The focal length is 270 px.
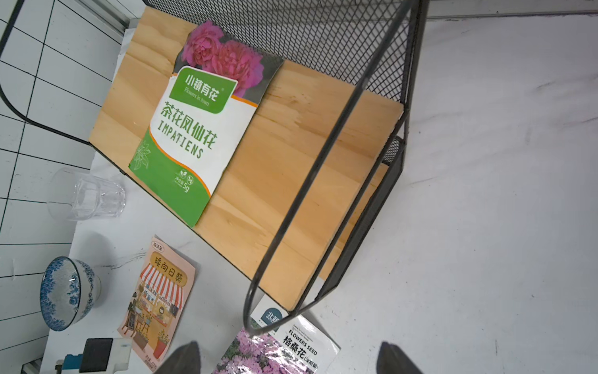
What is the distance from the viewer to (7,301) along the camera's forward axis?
19.55 inches

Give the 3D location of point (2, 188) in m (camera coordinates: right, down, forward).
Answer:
(-0.553, 0.004, 0.475)

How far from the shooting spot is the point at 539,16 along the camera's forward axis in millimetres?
315

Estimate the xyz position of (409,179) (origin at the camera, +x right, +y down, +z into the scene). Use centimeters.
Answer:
(13.1, -0.7, 32.7)

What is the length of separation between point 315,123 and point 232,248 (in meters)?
0.107

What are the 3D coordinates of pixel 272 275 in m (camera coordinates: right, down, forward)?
(-0.019, 0.060, 0.188)

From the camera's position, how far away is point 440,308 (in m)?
0.292

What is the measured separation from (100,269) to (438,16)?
0.664 meters

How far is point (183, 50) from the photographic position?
251 mm

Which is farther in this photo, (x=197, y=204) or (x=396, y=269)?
(x=396, y=269)

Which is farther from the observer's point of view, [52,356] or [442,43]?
[52,356]

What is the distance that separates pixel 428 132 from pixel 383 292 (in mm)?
185

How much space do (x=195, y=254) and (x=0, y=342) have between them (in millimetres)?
482

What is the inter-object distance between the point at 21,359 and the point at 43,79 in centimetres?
55.0

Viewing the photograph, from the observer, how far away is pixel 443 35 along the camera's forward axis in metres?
0.345

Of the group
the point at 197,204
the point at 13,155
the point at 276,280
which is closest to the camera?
the point at 276,280

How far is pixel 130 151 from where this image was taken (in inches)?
10.33

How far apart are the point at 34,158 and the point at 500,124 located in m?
0.773

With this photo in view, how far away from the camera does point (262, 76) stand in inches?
8.59

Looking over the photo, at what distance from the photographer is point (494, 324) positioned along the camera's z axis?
10.76 inches

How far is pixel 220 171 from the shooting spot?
217 millimetres

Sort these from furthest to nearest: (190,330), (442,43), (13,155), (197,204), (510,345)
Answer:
(13,155) → (190,330) → (442,43) → (510,345) → (197,204)
